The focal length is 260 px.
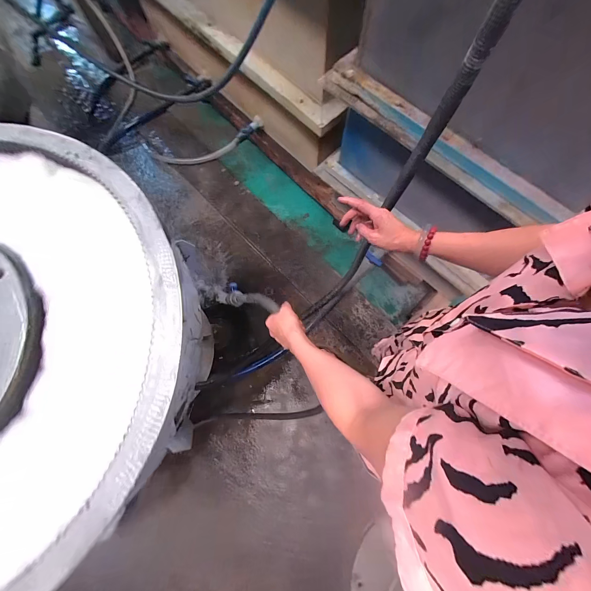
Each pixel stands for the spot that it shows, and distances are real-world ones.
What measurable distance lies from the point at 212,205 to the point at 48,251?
1.01 meters

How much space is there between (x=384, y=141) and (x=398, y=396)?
0.73 meters

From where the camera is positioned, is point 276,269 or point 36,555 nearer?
point 36,555

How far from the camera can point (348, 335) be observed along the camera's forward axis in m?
1.30

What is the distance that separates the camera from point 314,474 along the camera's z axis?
1.18 meters

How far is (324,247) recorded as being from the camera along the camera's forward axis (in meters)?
1.53

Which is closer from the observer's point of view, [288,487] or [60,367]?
[60,367]

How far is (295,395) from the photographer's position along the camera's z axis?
1226 mm

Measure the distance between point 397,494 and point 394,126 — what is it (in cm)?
89.9

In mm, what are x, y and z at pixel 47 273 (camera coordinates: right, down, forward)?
(-488, -44, 517)

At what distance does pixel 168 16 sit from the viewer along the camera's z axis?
4.342ft

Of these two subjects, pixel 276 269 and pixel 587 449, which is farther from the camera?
pixel 276 269

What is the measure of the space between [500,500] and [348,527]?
55.63 inches

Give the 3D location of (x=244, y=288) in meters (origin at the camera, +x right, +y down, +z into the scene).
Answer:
(-0.260, -0.036, 1.341)

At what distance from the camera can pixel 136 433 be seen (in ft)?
1.43

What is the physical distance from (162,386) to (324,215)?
1400 mm

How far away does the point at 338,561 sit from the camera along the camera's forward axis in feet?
3.69

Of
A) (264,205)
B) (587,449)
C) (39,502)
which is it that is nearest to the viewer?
(587,449)

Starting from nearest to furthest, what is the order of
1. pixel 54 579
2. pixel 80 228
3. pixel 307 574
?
pixel 54 579 < pixel 80 228 < pixel 307 574

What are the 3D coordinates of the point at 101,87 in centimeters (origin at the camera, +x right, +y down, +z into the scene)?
(-111.8, -119.8, 151.3)

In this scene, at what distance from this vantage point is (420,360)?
7.73 inches

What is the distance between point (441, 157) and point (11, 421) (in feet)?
3.65

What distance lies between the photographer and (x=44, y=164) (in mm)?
599
